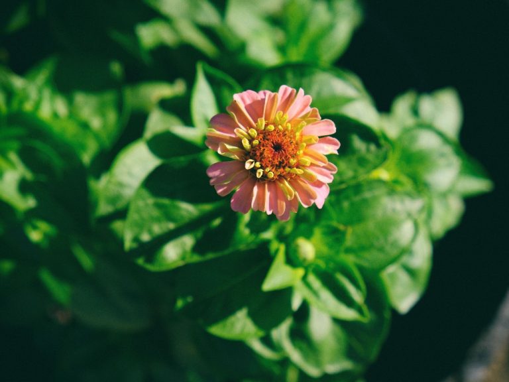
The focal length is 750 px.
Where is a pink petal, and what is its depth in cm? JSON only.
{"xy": [224, 171], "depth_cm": 28.8}
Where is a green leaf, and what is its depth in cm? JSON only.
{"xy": [325, 90], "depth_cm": 33.9}
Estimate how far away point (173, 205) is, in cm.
31.7
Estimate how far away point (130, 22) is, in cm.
39.7
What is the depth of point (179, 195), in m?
0.318
